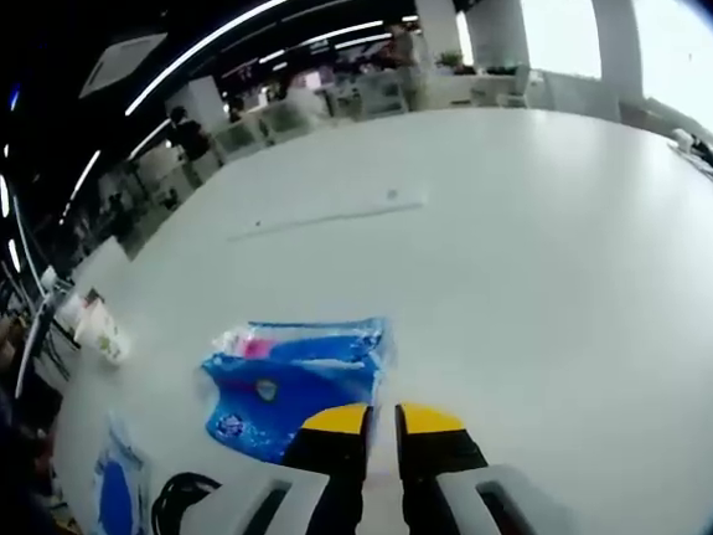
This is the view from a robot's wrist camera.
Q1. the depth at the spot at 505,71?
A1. It's roughly 199.5 centimetres from the lens.

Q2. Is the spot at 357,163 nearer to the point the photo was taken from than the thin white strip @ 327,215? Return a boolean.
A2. false

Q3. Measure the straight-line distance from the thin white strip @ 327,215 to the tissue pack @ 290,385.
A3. Just about 23.9 centimetres.

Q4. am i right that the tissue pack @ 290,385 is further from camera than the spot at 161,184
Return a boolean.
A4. false

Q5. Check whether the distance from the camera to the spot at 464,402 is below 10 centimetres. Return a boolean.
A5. false

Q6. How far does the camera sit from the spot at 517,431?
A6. Estimated at 10.7 centimetres.

